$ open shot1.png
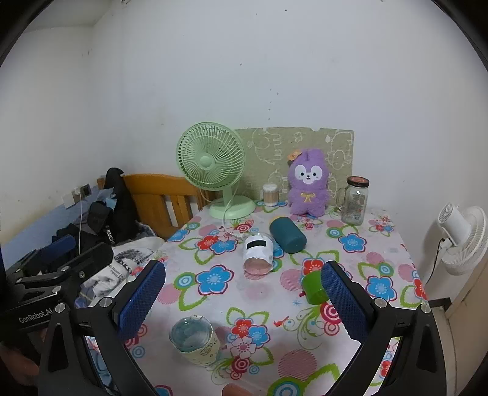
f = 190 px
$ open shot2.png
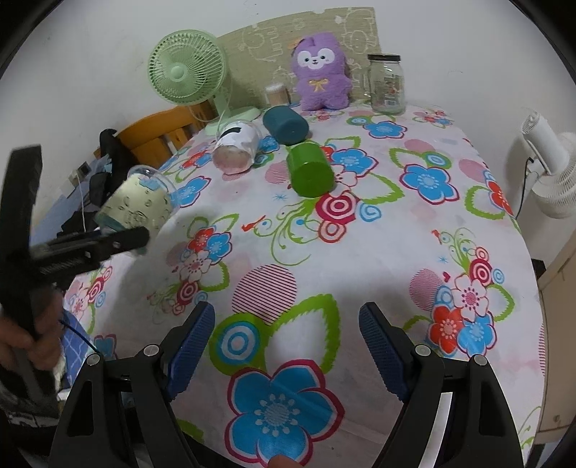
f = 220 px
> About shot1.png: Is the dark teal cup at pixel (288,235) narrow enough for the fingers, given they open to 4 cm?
No.
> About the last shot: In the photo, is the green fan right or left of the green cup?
left
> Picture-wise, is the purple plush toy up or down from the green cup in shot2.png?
up
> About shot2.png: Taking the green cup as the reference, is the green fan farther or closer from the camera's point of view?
farther
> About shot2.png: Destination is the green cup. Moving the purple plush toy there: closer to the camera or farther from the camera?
closer
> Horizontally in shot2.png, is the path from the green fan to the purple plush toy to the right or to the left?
right
